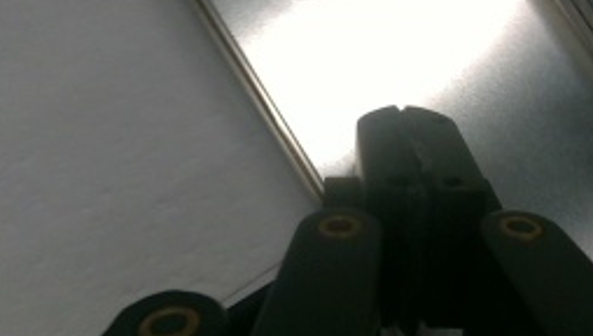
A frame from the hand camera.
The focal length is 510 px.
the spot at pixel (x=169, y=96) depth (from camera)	11 cm
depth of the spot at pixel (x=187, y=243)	11 cm
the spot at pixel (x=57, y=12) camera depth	12 cm
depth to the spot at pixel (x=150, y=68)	12 cm
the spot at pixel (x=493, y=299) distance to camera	7 cm
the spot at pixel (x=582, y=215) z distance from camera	11 cm
